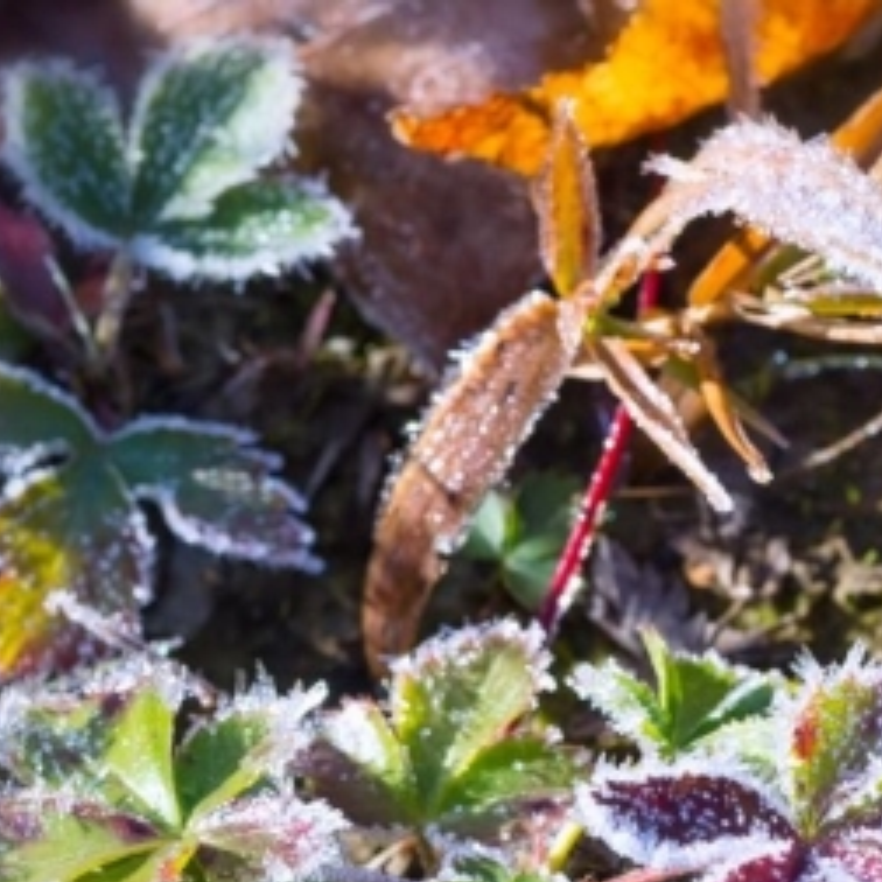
**How wide is the dry brown leaf at column 460, row 463 from the gripper's point of view (cm)? Reply in plain English.**
Maybe 0.8 centimetres.

